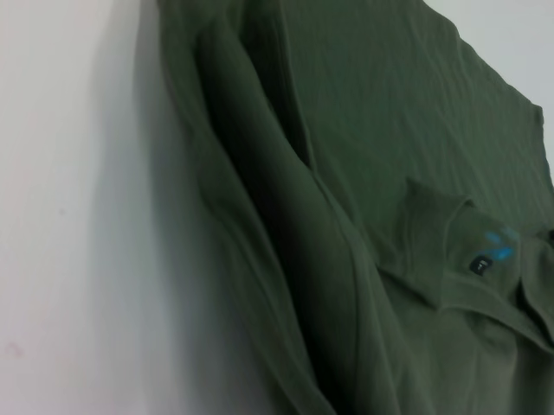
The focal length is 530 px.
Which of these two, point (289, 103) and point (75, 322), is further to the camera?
point (289, 103)

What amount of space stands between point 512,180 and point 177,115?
369mm

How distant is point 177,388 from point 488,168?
0.363m

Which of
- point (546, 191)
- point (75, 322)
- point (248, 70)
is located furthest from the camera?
point (546, 191)

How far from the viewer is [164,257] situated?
8.03 inches

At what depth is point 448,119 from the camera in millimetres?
431

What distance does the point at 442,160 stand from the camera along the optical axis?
0.399 m

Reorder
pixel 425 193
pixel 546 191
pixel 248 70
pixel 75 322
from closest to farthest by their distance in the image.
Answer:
pixel 75 322
pixel 248 70
pixel 425 193
pixel 546 191

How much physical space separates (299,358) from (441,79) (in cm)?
31.0

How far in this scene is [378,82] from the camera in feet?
1.219

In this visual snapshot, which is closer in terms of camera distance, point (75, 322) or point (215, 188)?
point (75, 322)

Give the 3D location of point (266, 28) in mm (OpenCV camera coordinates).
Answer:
(-3, -97, 283)

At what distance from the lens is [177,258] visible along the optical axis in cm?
20.8

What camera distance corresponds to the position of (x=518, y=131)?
54.5 centimetres

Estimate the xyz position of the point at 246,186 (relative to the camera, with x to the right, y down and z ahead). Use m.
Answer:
(-0.011, -0.011, 0.241)

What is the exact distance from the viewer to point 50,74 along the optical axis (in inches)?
7.66

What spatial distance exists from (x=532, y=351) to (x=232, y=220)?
27.3 centimetres

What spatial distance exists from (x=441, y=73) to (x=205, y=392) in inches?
13.88

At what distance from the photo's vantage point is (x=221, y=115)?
243 millimetres

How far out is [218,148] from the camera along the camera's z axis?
0.236 metres

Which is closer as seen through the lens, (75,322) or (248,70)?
(75,322)

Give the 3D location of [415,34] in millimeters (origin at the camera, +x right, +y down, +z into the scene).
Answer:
(117, -144, 433)

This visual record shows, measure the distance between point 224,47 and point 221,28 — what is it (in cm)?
1.5
